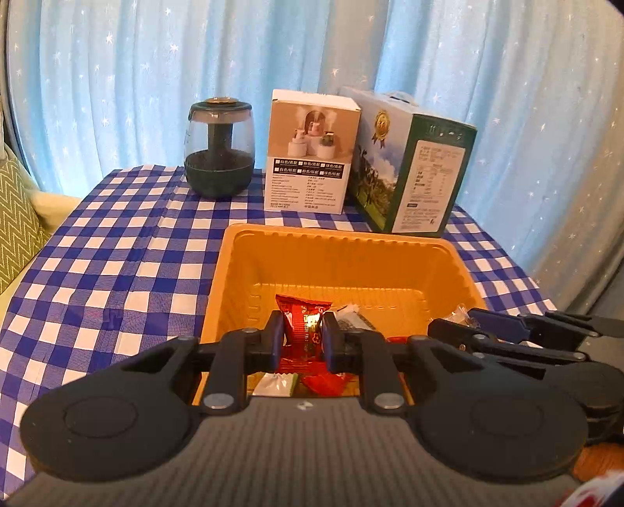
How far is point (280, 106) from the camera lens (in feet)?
1.252

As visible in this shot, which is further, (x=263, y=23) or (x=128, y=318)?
(x=263, y=23)

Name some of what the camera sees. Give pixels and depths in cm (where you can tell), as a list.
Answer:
- dark glass humidifier (218, 150)
- red wrapped candy (303, 322): 14.7 cm
- white carton (310, 150): 42.4 cm
- green carton (413, 168): 37.3 cm
- orange tray (339, 250): 32.2 cm

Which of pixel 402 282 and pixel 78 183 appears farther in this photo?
pixel 78 183

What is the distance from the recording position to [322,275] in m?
0.336

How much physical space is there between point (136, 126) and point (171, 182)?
1.283ft

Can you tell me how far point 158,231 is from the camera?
390 millimetres

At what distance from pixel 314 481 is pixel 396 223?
0.420m

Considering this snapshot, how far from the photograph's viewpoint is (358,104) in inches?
18.06

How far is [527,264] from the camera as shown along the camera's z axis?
2.915 ft

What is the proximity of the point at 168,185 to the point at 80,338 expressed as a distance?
1.153ft

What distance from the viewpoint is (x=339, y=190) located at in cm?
46.8

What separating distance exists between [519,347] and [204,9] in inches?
32.24

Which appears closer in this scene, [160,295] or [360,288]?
[160,295]

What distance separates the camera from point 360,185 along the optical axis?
49.3 cm

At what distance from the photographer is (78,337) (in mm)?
230

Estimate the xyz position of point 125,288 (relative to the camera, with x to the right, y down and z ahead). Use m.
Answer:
(-0.210, 0.049, 0.295)

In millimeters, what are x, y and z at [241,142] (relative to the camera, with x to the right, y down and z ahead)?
(-105, -175, 459)
